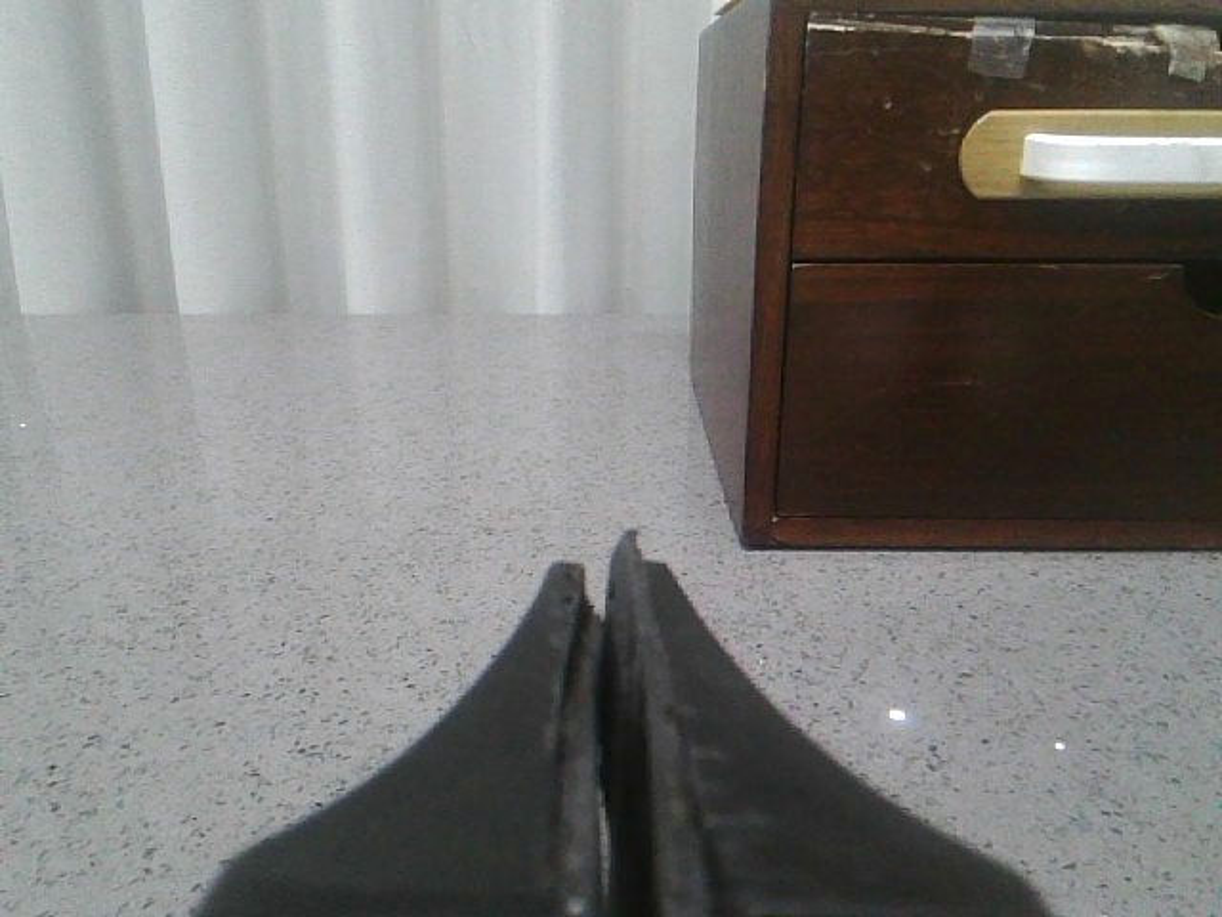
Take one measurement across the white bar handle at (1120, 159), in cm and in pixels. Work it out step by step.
Actual size ≈ 1.4 cm
Endpoints: (1120, 184), (1121, 137)
Size in the image = √((1121 − 1120)² + (184 − 137)²) = 47 px
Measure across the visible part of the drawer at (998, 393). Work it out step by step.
Actual size ≈ 9.9 cm
Endpoints: (998, 264), (998, 518)
Size in the image = 518 − 264 = 254 px
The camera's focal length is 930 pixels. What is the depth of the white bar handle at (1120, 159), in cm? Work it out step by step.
Depth = focal length × actual size ÷ size in the image = 930 × 1.4 ÷ 47 = 27.7 cm
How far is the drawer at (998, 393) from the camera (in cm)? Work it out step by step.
Depth = focal length × actual size ÷ size in the image = 930 × 9.9 ÷ 254 = 36.2 cm
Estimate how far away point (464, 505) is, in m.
0.415
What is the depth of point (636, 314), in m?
0.798
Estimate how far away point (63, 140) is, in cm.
74.3
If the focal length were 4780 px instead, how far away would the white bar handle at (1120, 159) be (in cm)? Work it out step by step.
Depth = focal length × actual size ÷ size in the image = 4780 × 1.4 ÷ 47 = 142.4 cm
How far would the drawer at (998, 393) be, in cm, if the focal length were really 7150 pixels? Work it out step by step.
Depth = focal length × actual size ÷ size in the image = 7150 × 9.9 ÷ 254 = 278.7 cm
